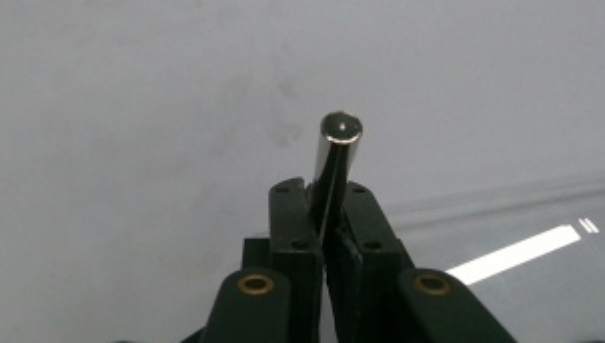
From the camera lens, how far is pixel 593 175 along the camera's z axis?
15.2 centimetres

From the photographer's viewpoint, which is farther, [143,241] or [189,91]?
[189,91]

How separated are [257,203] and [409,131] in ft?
0.202

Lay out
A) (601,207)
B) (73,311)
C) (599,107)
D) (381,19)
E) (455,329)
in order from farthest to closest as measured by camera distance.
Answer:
(381,19) → (599,107) → (601,207) → (73,311) → (455,329)

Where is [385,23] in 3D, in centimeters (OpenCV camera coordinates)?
(3.5, -6.3, 19.2)

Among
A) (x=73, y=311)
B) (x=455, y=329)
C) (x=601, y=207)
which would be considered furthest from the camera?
(x=601, y=207)

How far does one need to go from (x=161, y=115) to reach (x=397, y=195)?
91 millimetres

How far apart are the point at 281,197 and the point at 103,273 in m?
0.067

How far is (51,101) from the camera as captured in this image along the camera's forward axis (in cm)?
16.6

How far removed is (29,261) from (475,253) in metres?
0.139

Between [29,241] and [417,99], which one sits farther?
[417,99]

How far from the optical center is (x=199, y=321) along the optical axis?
0.399 feet

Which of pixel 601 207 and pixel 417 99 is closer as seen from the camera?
pixel 601 207

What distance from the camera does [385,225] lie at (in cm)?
8.8

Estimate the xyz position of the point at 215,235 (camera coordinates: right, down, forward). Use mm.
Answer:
(-28, 20, 136)

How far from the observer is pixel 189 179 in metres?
0.147

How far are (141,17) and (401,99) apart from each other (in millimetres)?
120

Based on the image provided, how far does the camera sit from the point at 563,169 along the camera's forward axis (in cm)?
15.3

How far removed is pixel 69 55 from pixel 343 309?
0.532 feet

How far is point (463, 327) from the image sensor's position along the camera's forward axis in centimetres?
6.3

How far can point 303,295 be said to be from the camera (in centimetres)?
8.0

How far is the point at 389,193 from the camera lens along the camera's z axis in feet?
0.480

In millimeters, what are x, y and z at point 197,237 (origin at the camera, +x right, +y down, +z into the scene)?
(-34, 21, 136)
